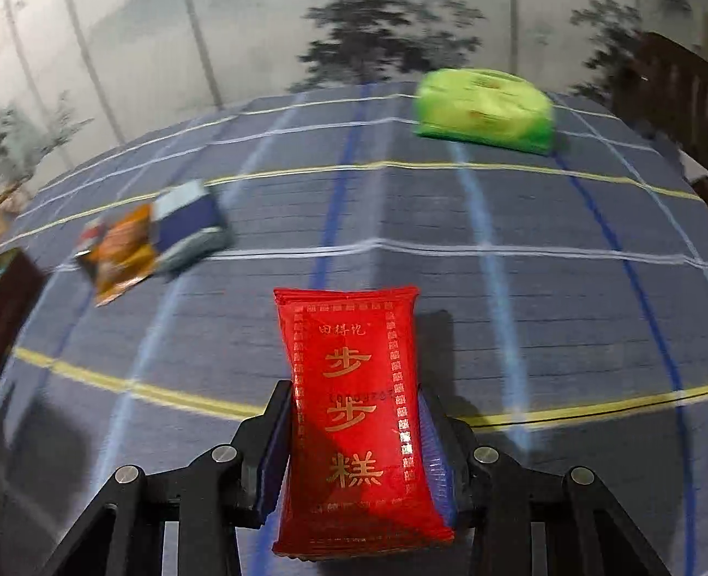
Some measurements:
i need the depth for point (436, 84)
~28.0cm
I'd like to know the distance between point (220, 319) and point (436, 84).
~28.6cm
need distance point (239, 201) to point (442, 308)
~19.7cm
Compared with point (442, 308), is point (323, 110) farther from the camera?
yep
Give me the depth of point (220, 319).
~18.8cm
how far point (288, 269) from point (590, 276)
~19.2cm
